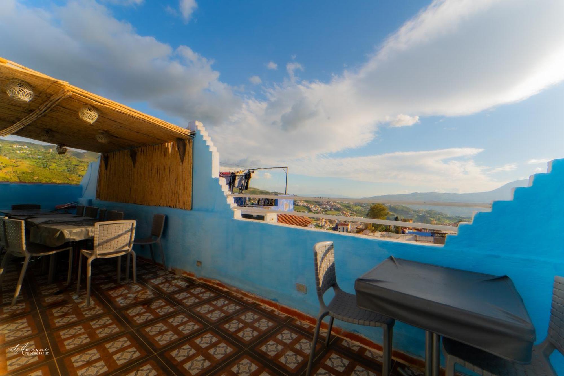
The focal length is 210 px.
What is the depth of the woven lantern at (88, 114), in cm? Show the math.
Edges: (80, 109), (96, 120)
Real size: about 28.2 cm
Size in pixels = sqrt((96 - 80)^2 + (120 - 109)^2) = 19 px
Distance = focal length * real size / size in pixels = 210 * 28.2 / 19 = 311.7 cm
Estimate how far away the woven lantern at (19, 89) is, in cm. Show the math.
Edges: (5, 86), (34, 95)
Real size: about 33.6 cm
Size in pixels = sqrt((34 - 5)^2 + (95 - 86)^2) = 30 px
Distance = focal length * real size / size in pixels = 210 * 33.6 / 30 = 235.2 cm
